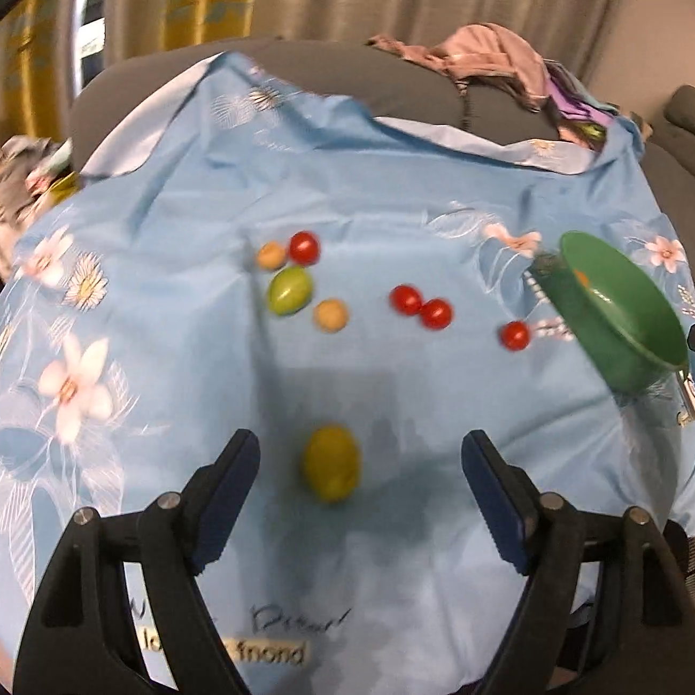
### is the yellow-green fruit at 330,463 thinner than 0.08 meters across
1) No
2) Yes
2

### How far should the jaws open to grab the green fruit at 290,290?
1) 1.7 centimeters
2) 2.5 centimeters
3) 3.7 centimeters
3

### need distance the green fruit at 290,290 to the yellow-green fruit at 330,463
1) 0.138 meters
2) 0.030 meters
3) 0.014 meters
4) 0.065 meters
1

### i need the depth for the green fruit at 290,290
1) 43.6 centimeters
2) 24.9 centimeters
2

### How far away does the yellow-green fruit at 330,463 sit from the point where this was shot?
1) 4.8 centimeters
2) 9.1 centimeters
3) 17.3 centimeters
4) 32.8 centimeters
3

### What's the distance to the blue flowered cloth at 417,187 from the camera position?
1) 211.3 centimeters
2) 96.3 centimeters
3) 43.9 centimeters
3

